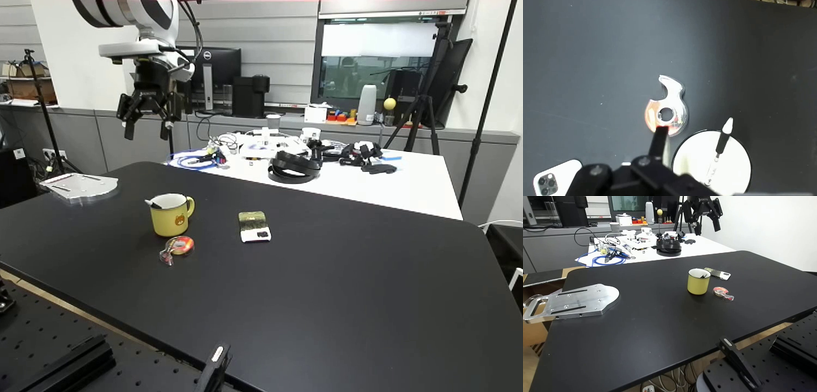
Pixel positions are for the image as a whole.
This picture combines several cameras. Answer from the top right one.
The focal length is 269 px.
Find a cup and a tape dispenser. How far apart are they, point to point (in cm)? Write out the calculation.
Cup: at (737, 163), depth ≈ 32.3 cm
Tape dispenser: at (673, 107), depth ≈ 41.1 cm
Offset across the image ≈ 10.7 cm
Depth offset = 41.1 − 32.3 = 8.8 cm
Total distance = √(offset across the image² + depth offset²) = √(10.7² + 8.8²) = 13.9 cm
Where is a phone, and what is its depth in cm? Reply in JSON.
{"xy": [556, 185], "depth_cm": 40.6}
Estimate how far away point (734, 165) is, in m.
0.324
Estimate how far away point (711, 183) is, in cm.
32.1
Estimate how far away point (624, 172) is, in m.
0.115
